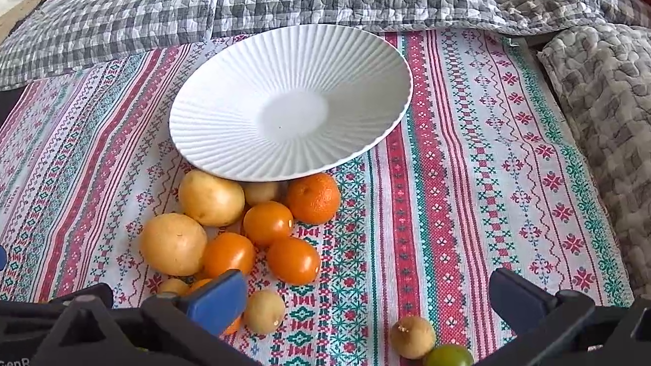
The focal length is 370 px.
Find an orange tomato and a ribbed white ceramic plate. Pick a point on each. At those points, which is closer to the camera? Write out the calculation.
Orange tomato: at (294, 260), depth ≈ 22.8 cm
Ribbed white ceramic plate: at (291, 102), depth ≈ 34.5 cm
Comparison: 22.8 < 34.5
Answer: orange tomato
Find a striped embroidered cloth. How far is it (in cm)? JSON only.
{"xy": [480, 183], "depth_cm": 27.8}
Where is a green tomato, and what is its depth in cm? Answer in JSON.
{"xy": [446, 361], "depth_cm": 18.7}
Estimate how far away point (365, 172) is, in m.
0.294
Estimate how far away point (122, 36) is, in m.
0.415
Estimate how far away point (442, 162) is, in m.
0.288
